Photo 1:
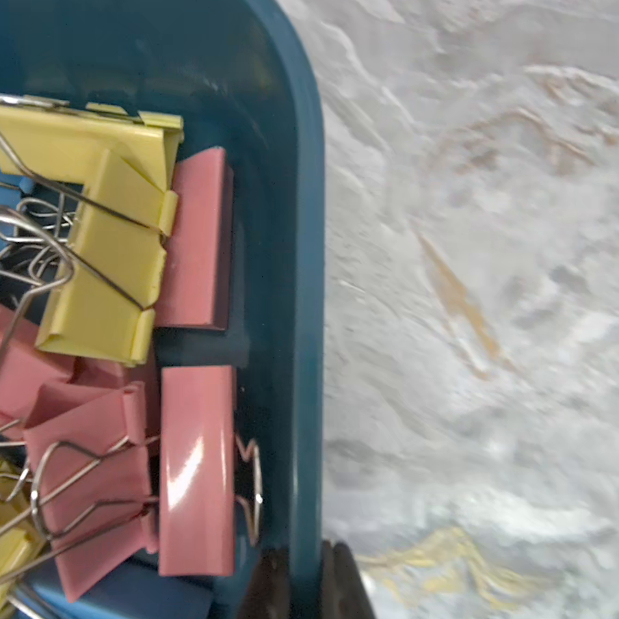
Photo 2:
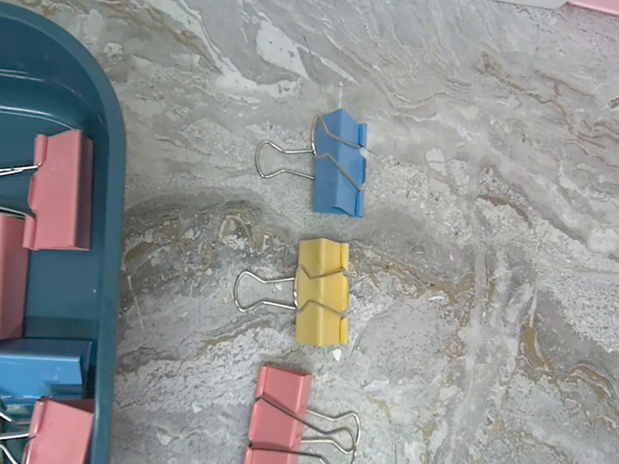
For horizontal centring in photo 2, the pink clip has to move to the right.
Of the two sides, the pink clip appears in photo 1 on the left.
